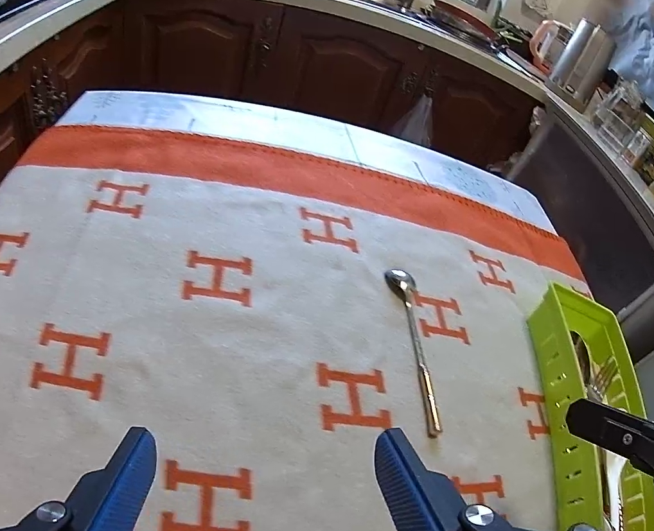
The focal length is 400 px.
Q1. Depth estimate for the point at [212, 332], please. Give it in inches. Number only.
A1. 9.3

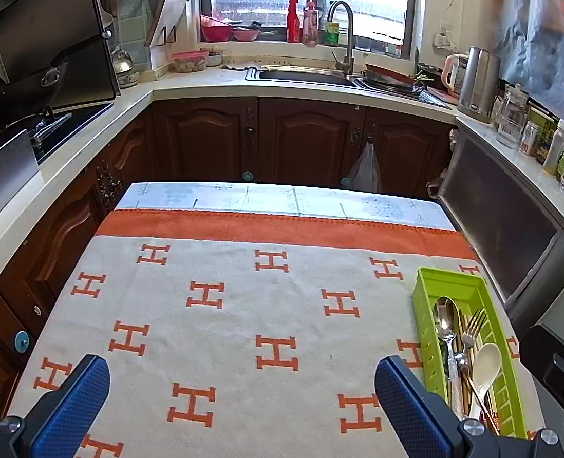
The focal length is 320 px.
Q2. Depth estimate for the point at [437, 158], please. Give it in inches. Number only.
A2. 44.2

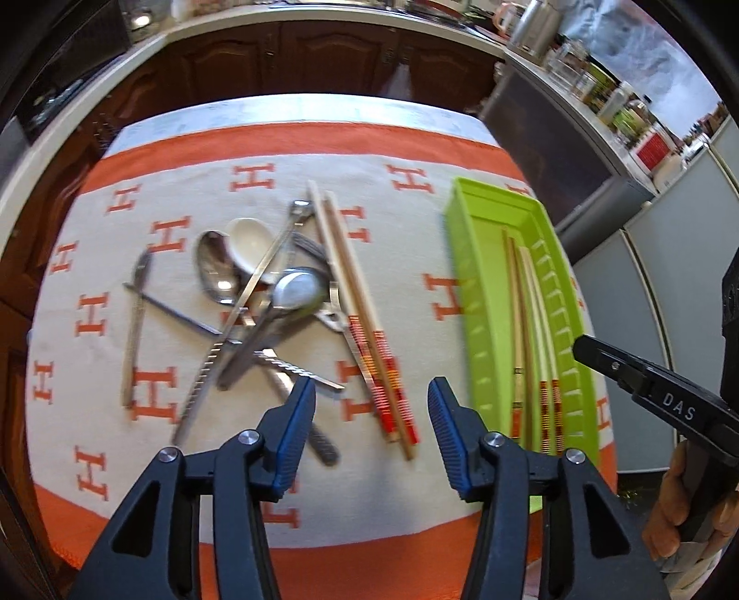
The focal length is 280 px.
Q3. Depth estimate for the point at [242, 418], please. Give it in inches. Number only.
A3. 7.1

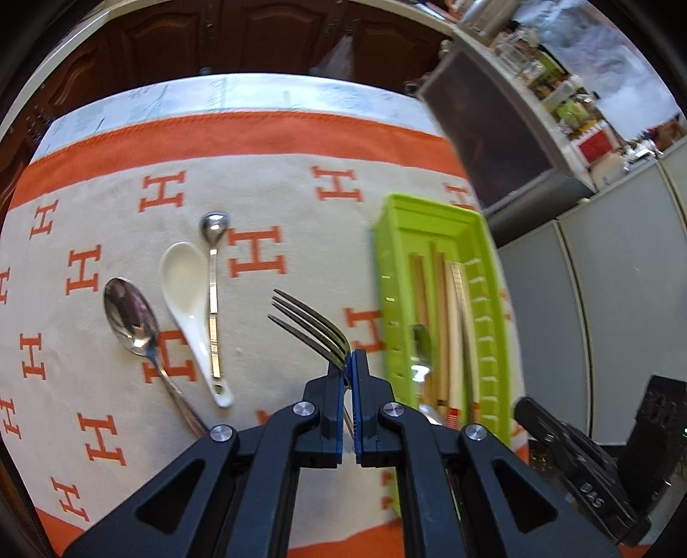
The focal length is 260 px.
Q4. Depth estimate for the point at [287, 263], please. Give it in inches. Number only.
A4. 8.5

